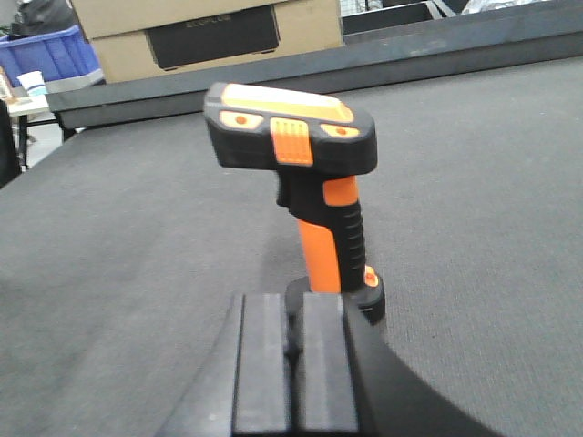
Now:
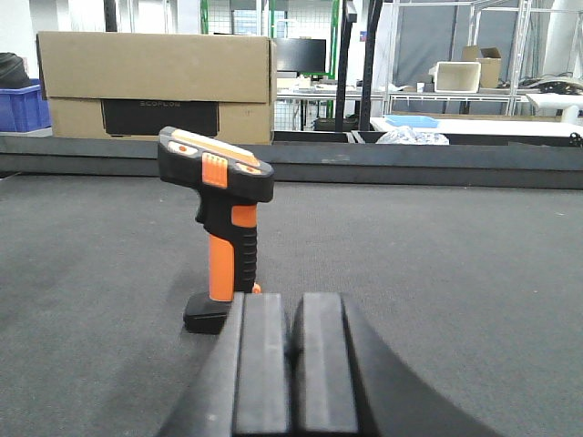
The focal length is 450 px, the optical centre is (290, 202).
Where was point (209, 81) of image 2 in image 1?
out of view
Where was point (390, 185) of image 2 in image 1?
[502, 69]
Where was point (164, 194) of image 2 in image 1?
hidden
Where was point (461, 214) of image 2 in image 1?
out of view
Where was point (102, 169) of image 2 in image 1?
[164, 110]
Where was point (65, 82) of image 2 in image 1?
[102, 17]
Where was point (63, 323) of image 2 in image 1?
[152, 332]
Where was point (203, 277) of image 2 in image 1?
[296, 244]
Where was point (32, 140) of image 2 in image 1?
[88, 92]
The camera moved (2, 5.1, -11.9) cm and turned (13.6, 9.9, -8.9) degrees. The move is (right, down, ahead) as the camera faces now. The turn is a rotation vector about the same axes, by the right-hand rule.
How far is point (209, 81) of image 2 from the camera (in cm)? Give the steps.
Same point in image 1: out of view, so can't triangulate
Depth ≈ 98.1 cm
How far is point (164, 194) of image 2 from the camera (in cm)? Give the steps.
Same point in image 1: hidden, so can't triangulate
Depth ≈ 88.2 cm
